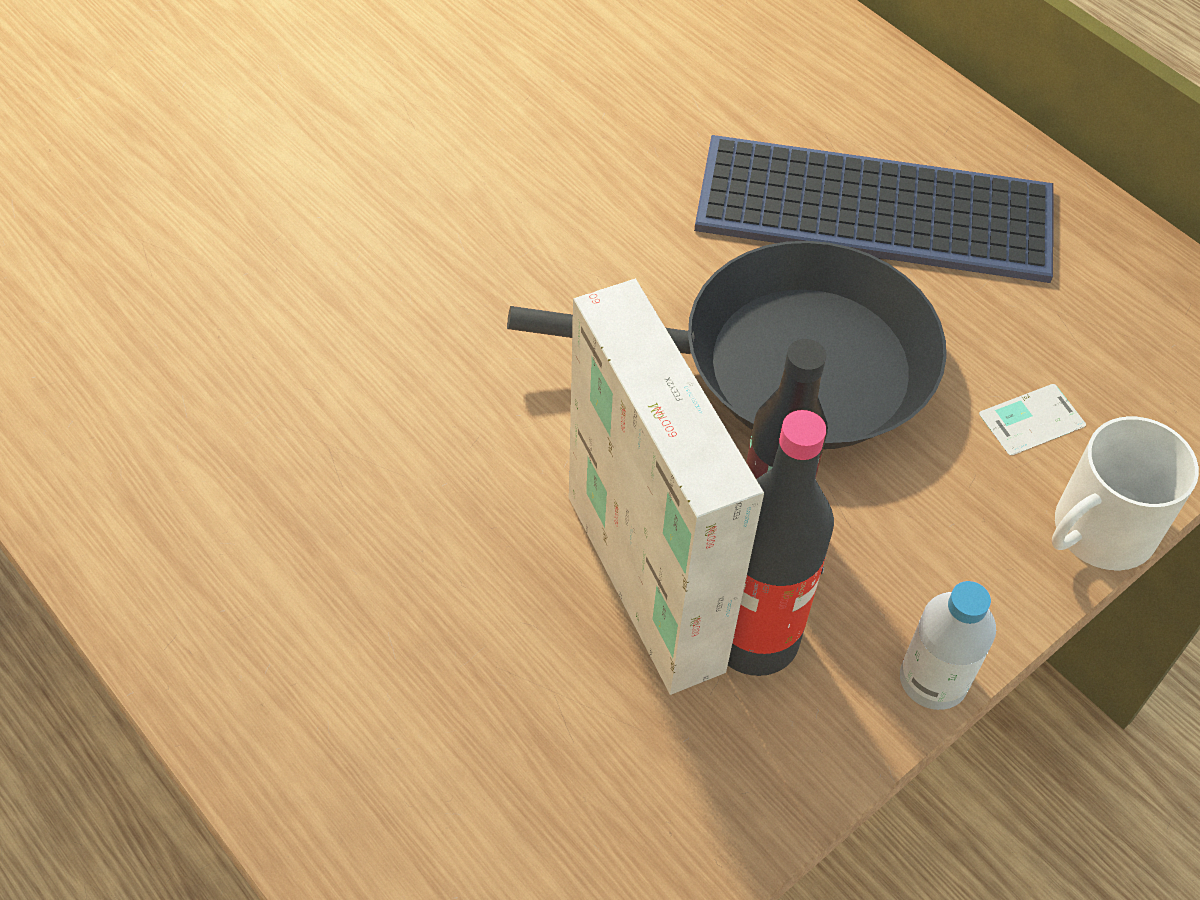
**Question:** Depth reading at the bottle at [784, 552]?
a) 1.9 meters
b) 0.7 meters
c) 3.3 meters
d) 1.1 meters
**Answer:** d

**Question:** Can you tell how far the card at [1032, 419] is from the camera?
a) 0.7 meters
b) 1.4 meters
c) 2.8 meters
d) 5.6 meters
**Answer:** b

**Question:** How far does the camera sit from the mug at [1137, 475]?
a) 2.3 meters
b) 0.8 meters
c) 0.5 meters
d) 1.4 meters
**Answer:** d

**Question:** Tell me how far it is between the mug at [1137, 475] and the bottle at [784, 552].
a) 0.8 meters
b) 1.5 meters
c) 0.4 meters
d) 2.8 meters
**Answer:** c

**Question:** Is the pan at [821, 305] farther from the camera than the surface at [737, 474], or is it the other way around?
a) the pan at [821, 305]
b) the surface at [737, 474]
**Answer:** a

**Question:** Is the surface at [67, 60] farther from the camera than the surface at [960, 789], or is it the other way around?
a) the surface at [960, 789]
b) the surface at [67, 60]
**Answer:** a

